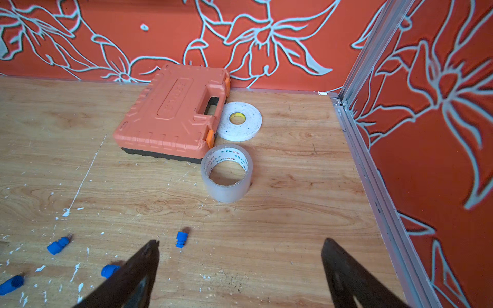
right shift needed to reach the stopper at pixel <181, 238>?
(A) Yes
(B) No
B
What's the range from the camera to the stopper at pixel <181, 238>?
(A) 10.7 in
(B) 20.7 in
A
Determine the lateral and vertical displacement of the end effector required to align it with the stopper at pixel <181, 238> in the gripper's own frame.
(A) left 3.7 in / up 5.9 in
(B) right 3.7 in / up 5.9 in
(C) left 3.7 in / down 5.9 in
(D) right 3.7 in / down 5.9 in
C
